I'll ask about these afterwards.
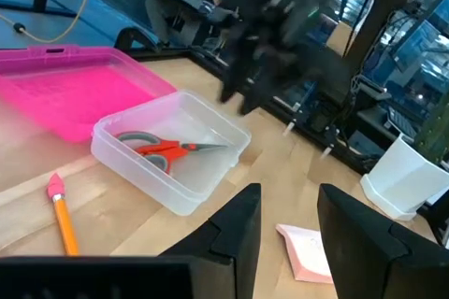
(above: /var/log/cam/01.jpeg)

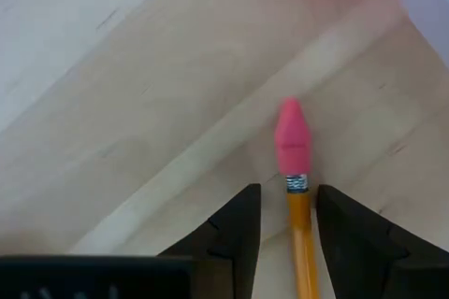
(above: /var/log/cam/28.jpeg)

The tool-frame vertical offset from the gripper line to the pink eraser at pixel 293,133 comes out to 26 millimeters up.
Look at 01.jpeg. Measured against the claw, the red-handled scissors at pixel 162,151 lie left.
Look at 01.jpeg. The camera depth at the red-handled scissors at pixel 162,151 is 371 millimeters.
